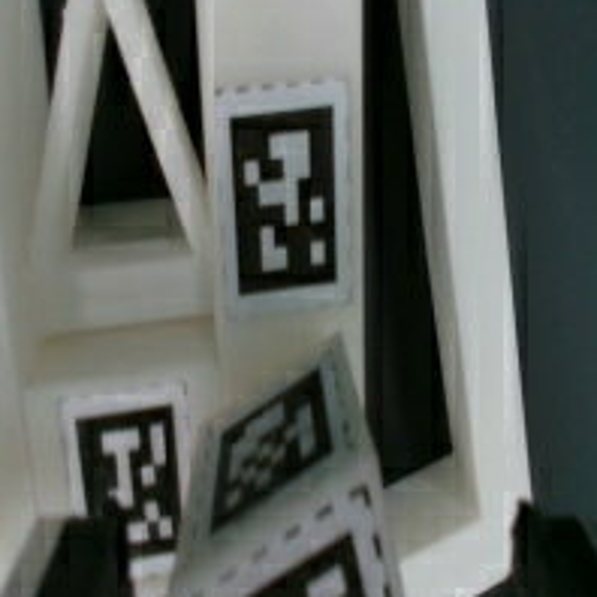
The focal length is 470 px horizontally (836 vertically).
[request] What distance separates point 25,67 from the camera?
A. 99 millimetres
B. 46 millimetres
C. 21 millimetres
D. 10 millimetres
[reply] A
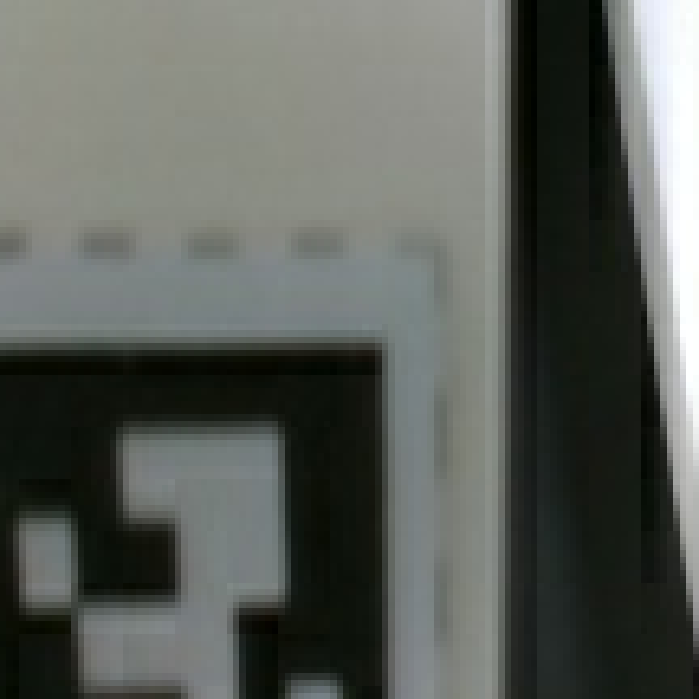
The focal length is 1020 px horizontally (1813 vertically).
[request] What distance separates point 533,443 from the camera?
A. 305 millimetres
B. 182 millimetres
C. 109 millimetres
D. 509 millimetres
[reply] B
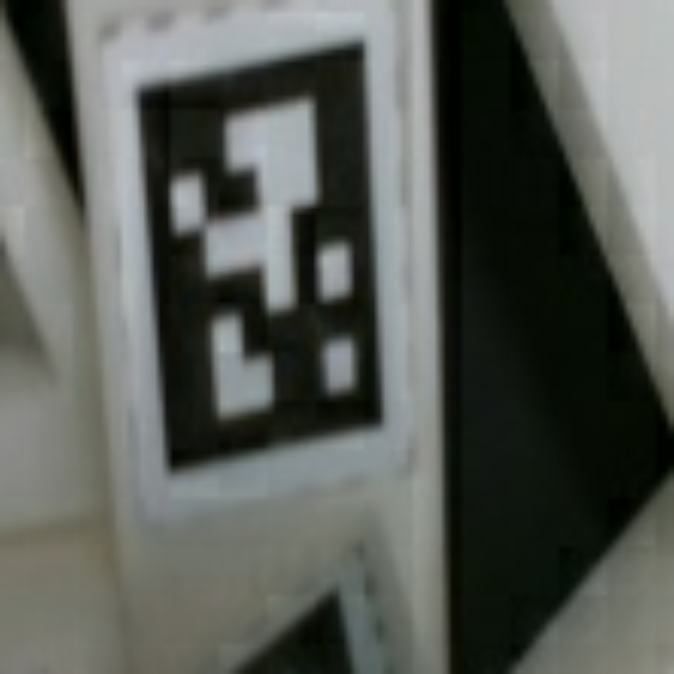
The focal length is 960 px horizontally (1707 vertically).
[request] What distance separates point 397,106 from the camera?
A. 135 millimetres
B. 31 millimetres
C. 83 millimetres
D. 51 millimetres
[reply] C
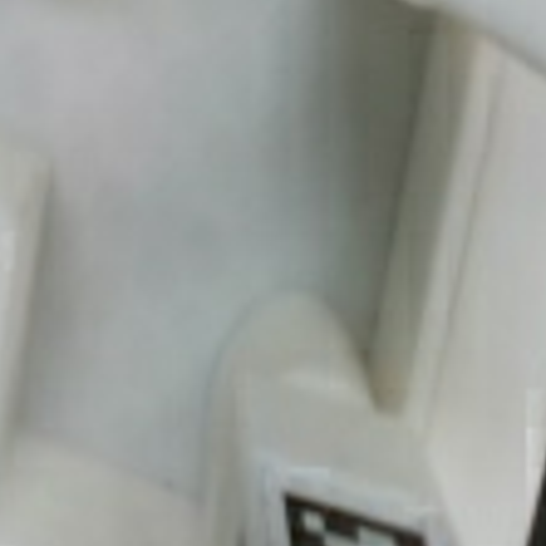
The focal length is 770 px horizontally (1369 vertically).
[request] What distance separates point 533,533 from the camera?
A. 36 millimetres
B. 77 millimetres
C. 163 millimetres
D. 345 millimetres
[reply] C
